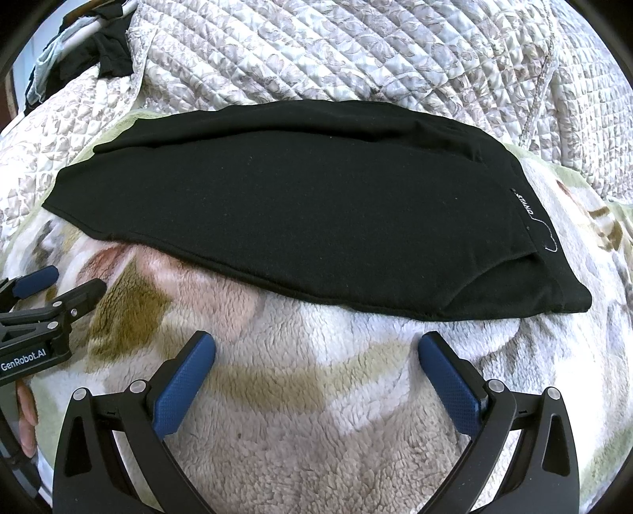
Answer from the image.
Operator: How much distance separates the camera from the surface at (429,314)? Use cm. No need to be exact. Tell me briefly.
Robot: Roughly 11 centimetres from the viewpoint.
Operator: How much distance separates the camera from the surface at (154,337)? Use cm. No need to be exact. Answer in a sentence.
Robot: Its depth is about 10 centimetres.
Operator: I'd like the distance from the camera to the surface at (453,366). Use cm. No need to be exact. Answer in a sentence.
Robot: That's 7 centimetres.
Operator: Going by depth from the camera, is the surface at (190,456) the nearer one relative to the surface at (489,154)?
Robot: Yes.
